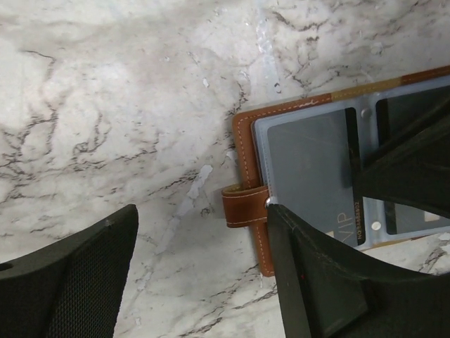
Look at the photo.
Q: Please estimate how far the card holder @ (246, 195) lies ahead of the gripper tips along its pointing axis.
1) 4 centimetres 2) 9 centimetres 3) 20 centimetres 4) 2 centimetres
A: 4)
Q: If the gripper were to line up with the card holder @ (246, 195), would it shift left or right?
1) left 2) right
A: 2)
